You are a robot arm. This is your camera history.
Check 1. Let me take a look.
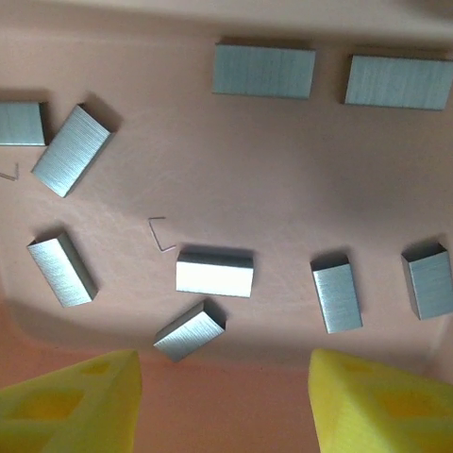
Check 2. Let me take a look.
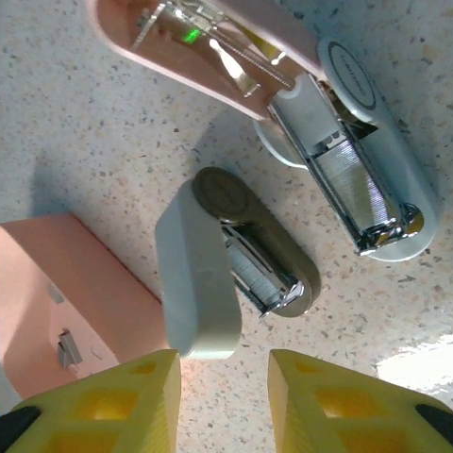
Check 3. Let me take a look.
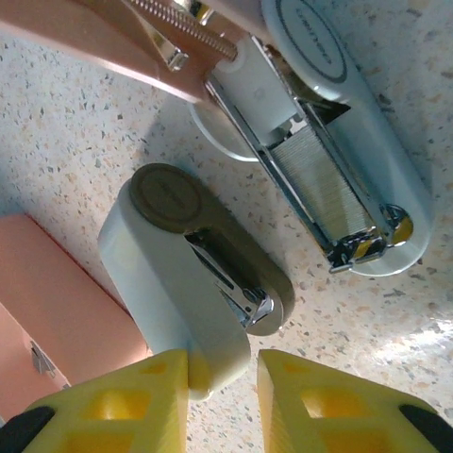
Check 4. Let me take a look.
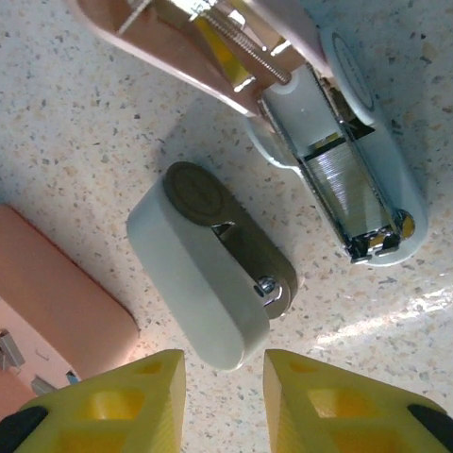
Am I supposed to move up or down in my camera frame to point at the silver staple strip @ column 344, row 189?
Up
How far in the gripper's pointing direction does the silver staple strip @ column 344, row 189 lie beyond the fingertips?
1.0 inches
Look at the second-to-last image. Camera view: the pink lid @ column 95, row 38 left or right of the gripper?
Left
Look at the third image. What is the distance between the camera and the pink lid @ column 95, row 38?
2.5 inches
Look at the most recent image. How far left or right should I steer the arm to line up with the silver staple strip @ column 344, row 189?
Right 1.3 inches
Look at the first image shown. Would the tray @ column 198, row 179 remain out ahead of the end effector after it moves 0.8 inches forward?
Yes
